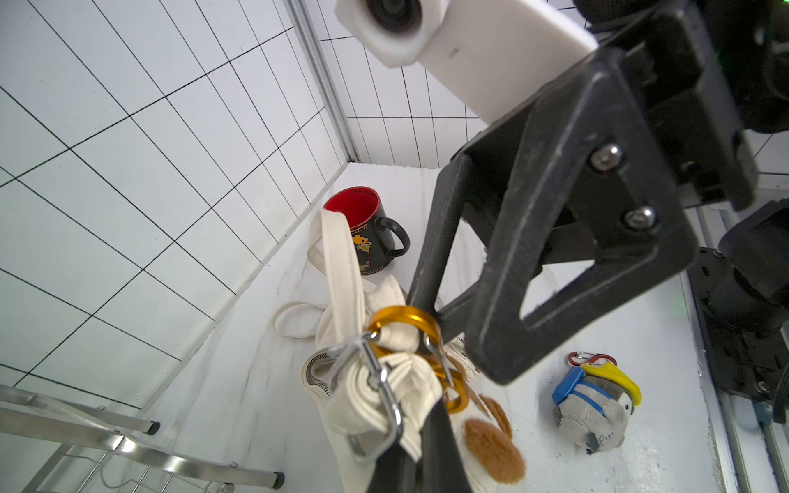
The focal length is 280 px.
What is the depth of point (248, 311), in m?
0.486
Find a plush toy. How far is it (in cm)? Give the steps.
Position in the image: (596, 396)
Endpoints: (571, 441), (620, 370)
Apparent size = √((620 - 571)² + (441 - 370)²) = 86 px
Actual size ≈ 8.4 cm
Distance from the camera = focal length · actual size / apparent size = 280 · 8.4 / 86 = 27.3 cm
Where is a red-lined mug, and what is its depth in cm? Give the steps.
Position in the image: (357, 201)
Endpoints: (346, 189), (389, 262)
Apparent size = √((389 - 346)² + (262 - 189)²) = 85 px
Actual size ≈ 14.2 cm
Distance from the camera = focal length · actual size / apparent size = 280 · 14.2 / 85 = 46.8 cm
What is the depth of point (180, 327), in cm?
46.7
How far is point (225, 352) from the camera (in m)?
0.444
